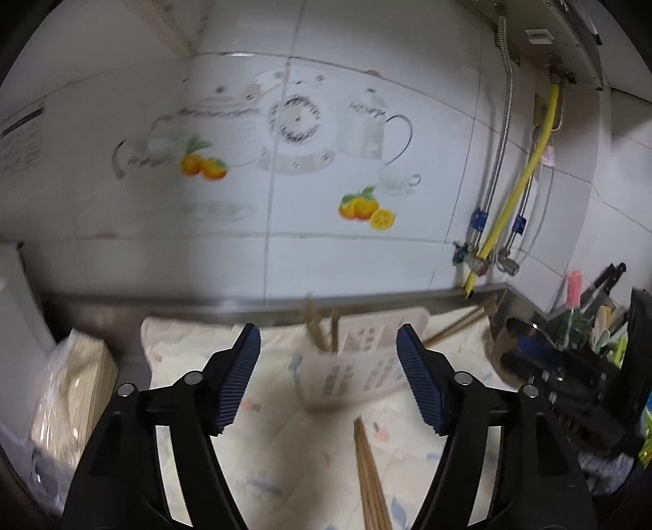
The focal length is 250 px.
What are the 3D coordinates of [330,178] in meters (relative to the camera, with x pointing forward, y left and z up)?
(0.337, -0.003, 0.119)

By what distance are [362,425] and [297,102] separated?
1.518 feet

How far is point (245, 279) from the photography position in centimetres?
37.3

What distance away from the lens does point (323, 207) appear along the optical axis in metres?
0.355

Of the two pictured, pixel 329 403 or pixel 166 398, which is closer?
pixel 166 398

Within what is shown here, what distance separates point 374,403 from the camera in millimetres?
364

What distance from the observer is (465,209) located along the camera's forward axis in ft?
1.422

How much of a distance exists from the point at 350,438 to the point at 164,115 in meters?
0.509

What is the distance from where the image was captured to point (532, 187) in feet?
1.537

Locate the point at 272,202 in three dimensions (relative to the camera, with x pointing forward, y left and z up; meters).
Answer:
(0.329, 0.077, 0.083)

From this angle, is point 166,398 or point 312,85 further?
point 312,85

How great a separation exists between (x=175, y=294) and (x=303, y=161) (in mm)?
283

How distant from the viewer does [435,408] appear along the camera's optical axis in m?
0.071

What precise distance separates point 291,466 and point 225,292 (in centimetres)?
27.8

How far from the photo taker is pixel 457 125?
34.5 centimetres

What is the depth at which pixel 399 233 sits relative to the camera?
41.5 centimetres

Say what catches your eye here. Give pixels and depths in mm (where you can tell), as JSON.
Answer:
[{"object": "pale quilted cloth", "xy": [285, 449], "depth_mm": 272}, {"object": "wrapped packet", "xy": [73, 391]}, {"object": "white slotted utensil basket", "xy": [359, 367], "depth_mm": 299}]

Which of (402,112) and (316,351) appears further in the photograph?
(402,112)
